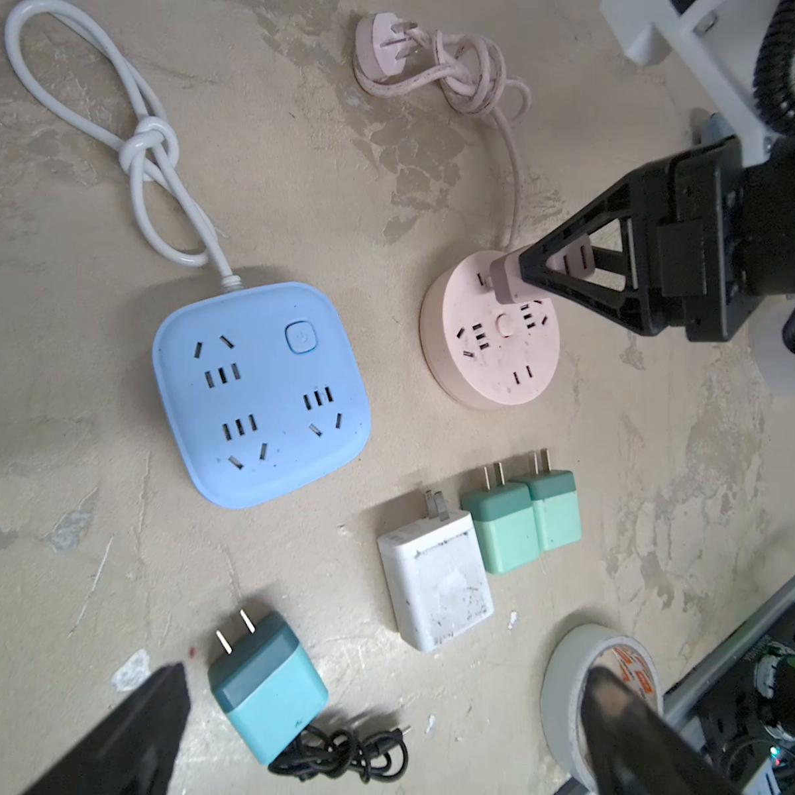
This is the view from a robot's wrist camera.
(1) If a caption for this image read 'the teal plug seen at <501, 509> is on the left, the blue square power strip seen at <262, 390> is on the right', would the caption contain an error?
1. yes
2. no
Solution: 1
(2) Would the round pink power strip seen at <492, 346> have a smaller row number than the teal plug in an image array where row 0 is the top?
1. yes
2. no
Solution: 1
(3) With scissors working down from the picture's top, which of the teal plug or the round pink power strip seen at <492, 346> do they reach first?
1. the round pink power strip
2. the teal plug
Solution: 1
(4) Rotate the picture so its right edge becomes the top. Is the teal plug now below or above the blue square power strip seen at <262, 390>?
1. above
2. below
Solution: 1
